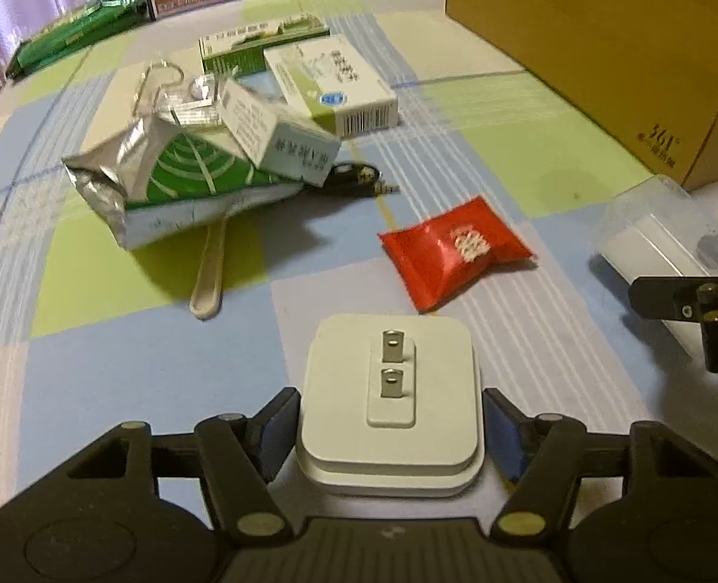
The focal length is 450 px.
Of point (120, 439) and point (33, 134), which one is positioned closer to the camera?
point (120, 439)

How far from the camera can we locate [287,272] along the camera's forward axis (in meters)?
0.224

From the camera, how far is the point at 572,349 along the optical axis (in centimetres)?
18.9

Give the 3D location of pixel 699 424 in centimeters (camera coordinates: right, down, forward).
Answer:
(15.8, 6.4, 15.8)

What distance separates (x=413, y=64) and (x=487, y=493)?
1.130ft

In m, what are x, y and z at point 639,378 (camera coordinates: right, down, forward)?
(0.130, 0.041, 0.177)

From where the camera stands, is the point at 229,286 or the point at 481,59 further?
the point at 481,59

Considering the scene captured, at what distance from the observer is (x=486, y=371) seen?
0.610 ft

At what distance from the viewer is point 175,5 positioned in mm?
473

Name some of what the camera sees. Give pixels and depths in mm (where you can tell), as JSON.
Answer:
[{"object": "foil pouch", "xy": [169, 182], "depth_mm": 183}, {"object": "spoon", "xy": [210, 283], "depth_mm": 217}, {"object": "black cable", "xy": [357, 179]}]

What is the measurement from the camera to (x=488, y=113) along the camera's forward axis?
0.307 meters

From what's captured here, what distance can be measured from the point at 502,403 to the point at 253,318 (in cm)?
12.5

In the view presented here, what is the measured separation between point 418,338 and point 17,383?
0.214m

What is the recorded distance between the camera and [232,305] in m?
0.213

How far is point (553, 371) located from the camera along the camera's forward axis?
183 mm

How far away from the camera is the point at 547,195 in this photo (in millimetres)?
252

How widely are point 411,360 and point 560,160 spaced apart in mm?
209

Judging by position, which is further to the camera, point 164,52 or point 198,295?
point 164,52
